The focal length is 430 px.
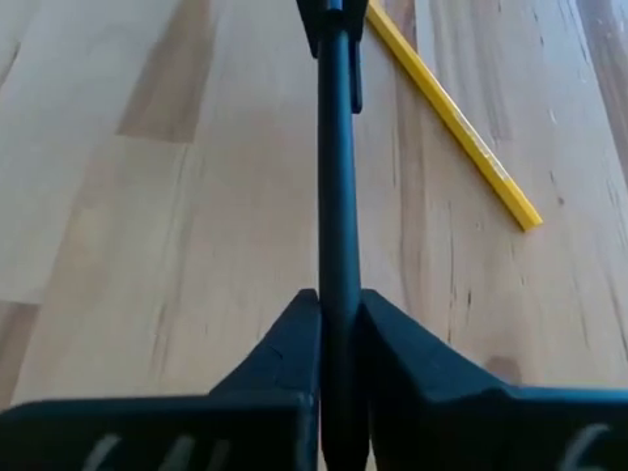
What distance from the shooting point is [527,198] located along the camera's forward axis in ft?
0.567

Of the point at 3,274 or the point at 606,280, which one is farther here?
the point at 606,280

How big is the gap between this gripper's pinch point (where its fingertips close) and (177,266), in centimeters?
6.6

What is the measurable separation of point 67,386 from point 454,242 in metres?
0.140

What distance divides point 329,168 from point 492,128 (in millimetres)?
113

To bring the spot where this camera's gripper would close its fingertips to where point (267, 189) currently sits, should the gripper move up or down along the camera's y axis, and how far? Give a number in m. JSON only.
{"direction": "up", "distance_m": 0.037}

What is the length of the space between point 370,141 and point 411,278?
5.9 cm

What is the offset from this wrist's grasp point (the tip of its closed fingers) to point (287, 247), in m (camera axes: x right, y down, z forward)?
(-0.017, -0.014, 0.044)

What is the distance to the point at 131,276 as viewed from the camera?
0.143m

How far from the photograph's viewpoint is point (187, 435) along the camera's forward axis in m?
0.035

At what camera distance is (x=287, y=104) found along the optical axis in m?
0.179

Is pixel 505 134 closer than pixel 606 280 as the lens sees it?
No

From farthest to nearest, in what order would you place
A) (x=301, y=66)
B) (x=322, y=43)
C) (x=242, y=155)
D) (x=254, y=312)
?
(x=301, y=66) > (x=242, y=155) > (x=254, y=312) > (x=322, y=43)

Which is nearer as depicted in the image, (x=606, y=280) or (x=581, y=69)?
(x=606, y=280)

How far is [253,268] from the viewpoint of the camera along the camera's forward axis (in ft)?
0.487

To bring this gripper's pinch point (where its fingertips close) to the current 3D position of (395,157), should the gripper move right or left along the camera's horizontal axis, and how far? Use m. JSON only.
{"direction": "right", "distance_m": 0.026}

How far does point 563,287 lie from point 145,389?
15.0cm

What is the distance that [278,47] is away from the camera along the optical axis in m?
0.191

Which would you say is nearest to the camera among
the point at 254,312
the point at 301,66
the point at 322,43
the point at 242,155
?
the point at 322,43

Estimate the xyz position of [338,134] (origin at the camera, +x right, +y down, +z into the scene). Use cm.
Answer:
(0.6, -2.5, 10.7)

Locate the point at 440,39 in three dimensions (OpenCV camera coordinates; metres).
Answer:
(0.060, -0.094, 0.204)

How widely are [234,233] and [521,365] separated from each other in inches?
4.29

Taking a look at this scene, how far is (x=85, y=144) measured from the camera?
16.1cm

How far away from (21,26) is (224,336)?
16.5 centimetres

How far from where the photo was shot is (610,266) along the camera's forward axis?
164 mm

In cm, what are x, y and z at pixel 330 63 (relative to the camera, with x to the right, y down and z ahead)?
(0.4, -4.7, 11.7)

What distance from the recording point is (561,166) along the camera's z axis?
181mm
